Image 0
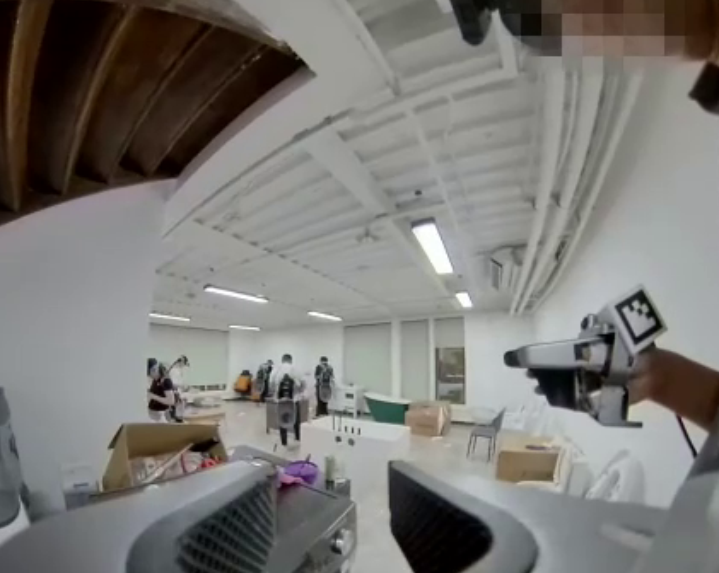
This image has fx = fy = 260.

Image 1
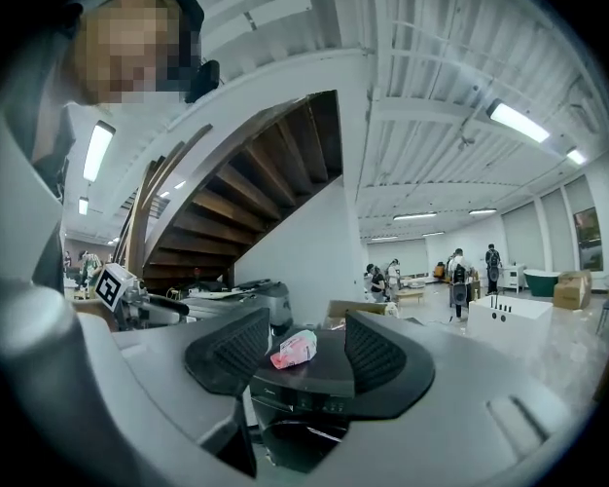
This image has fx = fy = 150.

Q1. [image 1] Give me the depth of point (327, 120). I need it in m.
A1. It's roughly 1.07m from the lens.

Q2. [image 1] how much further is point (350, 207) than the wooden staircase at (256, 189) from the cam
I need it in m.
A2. Approximately 0.69m.

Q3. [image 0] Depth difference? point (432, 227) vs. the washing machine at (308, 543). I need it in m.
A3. Point (432, 227) is 1.62m farther back.

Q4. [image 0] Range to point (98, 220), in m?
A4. Around 1.05m.

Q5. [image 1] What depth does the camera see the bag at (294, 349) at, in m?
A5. About 0.53m from the camera.

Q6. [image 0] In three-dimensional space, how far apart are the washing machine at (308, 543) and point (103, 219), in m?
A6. Roughly 1.82m.

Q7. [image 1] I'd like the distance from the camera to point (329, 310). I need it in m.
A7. Depth: 1.33m.

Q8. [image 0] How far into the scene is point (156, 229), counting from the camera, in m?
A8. 1.45m from the camera.

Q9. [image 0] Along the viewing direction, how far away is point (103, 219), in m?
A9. It's roughly 1.08m from the lens.

